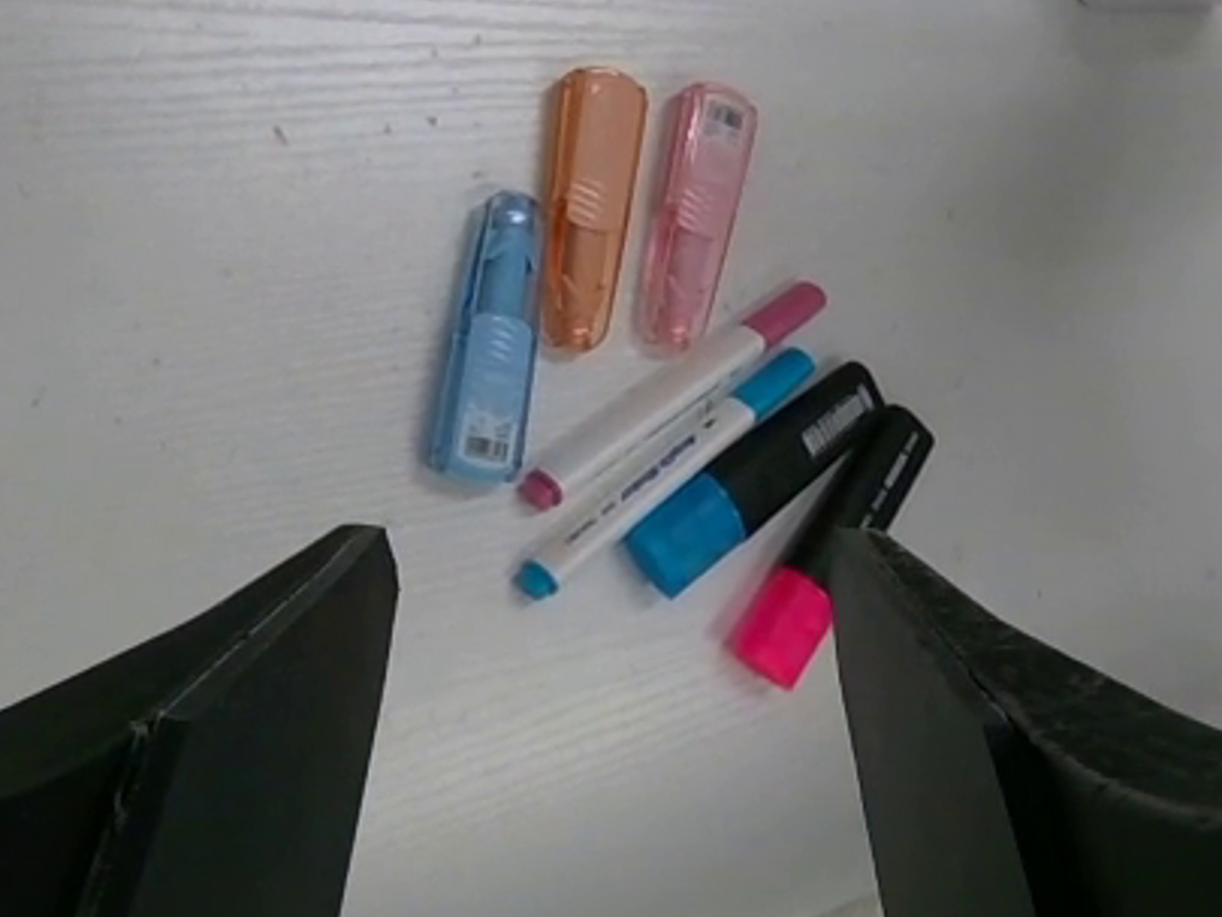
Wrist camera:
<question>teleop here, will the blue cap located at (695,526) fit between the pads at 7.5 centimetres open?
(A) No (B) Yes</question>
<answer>(B)</answer>
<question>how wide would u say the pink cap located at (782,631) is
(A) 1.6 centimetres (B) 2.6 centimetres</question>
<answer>(B)</answer>
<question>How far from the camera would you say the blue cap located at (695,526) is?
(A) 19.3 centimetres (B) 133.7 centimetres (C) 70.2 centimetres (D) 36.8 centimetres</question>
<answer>(D)</answer>
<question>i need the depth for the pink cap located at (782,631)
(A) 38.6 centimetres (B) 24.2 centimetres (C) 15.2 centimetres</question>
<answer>(A)</answer>
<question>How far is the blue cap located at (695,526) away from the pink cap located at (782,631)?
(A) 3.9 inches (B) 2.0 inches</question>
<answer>(B)</answer>
